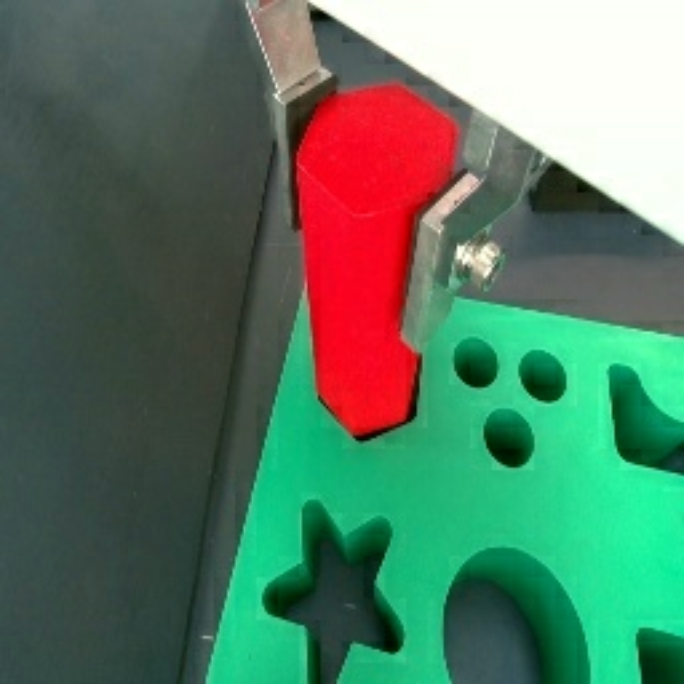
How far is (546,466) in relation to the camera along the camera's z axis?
18.3 centimetres

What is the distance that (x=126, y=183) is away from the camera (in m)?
0.25

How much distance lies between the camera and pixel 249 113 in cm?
34.5

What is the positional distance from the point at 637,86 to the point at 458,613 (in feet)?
0.63

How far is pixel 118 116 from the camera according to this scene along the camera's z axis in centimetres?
25.3

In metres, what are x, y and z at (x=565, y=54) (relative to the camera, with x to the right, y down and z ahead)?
(0.036, -0.034, 0.065)

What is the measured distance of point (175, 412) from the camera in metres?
0.23

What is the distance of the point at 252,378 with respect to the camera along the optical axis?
0.890ft

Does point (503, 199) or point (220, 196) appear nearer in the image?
point (503, 199)

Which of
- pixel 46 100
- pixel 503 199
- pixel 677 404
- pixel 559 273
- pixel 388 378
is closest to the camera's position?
pixel 503 199

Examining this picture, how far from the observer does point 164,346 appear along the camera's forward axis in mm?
237

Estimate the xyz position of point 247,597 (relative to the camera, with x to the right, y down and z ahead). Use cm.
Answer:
(-3.5, 7.7, 17.0)

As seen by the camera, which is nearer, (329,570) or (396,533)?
(396,533)

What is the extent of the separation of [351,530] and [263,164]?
24.5 cm

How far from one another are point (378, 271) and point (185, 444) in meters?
0.15

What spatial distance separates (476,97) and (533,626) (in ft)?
0.62

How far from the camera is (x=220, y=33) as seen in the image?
343mm

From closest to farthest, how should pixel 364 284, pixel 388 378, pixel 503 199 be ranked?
pixel 503 199 → pixel 364 284 → pixel 388 378

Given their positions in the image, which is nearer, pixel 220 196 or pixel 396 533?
pixel 396 533

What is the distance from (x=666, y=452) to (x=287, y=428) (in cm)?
19.0

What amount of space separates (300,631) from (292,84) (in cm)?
15.0

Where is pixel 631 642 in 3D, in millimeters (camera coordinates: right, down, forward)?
(110, 83, 154)

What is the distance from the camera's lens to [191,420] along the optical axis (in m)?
0.24
